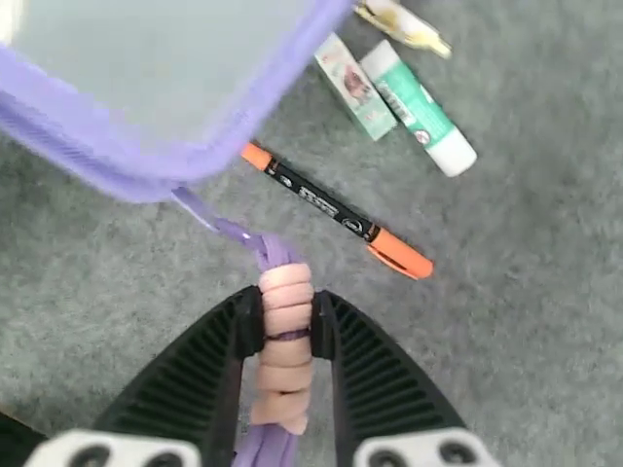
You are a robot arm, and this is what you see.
Operator: Between the spot at (180, 453) and the small packet at (352, 86), what's the distance?
[A] 36.5 cm
[B] 67.0 cm
[C] 19.9 cm
Robot: [C] 19.9 cm
Operator: Between the spot at (582, 92) and the spot at (270, 425), what's the distance?
[A] 53.4 cm
[B] 26.3 cm
Robot: [B] 26.3 cm
Operator: Between the spot at (183, 448) and the spot at (68, 219), what's the distance?
[A] 30.4 cm
[B] 21.0 cm
[C] 44.1 cm
[D] 63.8 cm
Robot: [B] 21.0 cm
